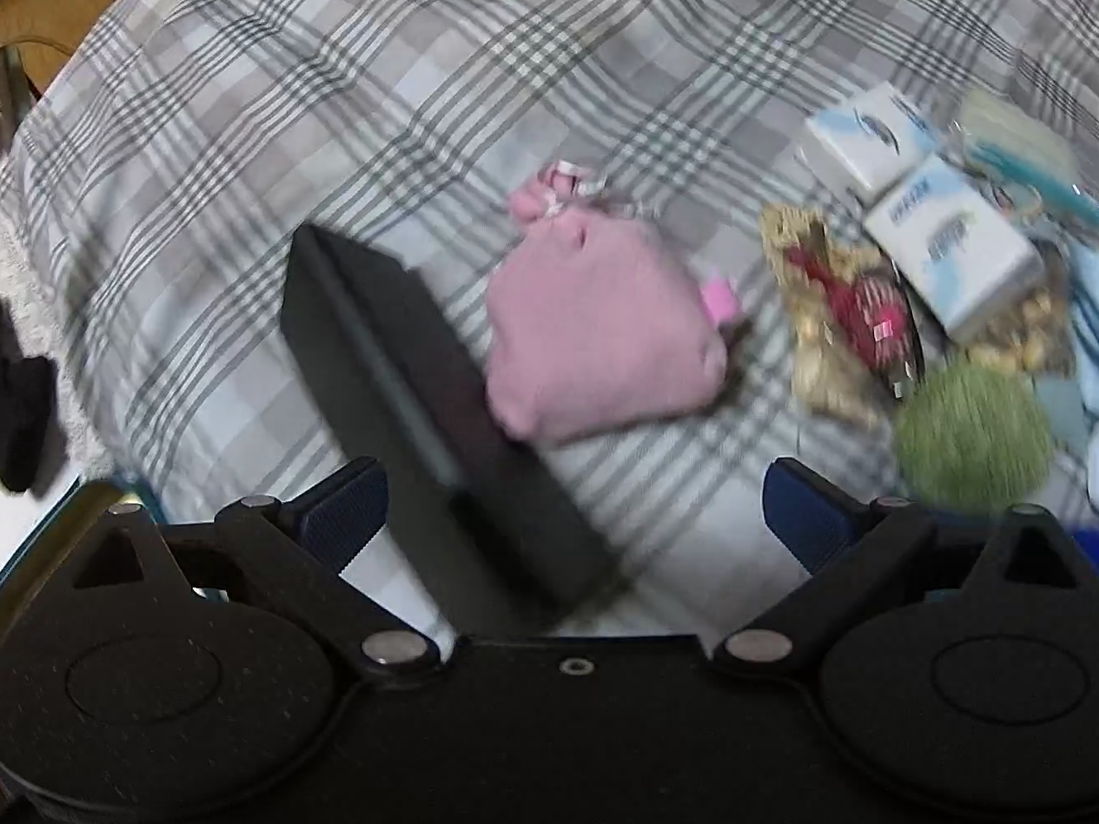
Prompt: Would a hand coming straight in from the right edge of the frame pass the pink drawstring pouch's horizontal position before reaching the green fuzzy ball's?
Response: No.

Prompt: On the horizontal interval spanning the centers of the pink drawstring pouch and the green fuzzy ball, which end, left or right, is the green fuzzy ball at?
Response: Right.

